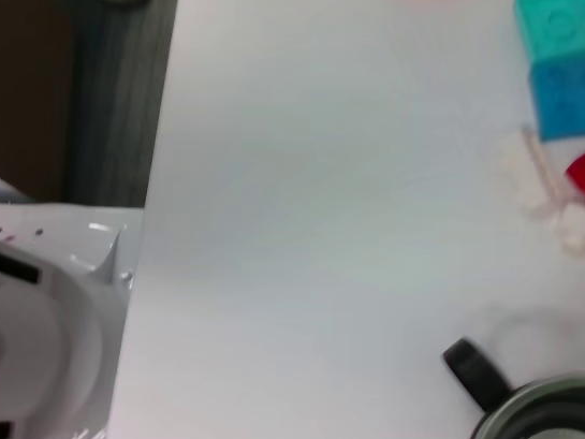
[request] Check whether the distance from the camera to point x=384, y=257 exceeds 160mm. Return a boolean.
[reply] True
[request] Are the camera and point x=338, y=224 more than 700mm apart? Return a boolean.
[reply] False
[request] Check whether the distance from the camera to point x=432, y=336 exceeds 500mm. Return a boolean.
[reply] False
